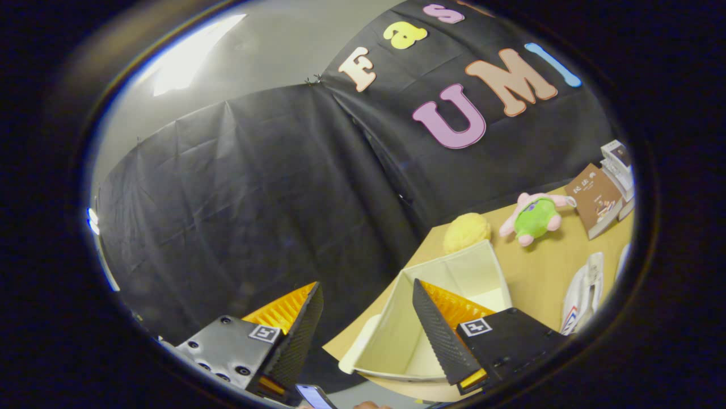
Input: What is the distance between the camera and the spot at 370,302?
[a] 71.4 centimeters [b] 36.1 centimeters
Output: a
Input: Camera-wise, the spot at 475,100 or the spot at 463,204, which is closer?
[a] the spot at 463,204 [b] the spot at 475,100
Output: b
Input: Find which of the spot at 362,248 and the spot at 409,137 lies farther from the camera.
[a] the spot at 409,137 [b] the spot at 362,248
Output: a
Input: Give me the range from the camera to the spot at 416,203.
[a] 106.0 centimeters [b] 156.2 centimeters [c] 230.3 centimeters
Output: a
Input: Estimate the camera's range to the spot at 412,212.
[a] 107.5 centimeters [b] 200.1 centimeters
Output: a
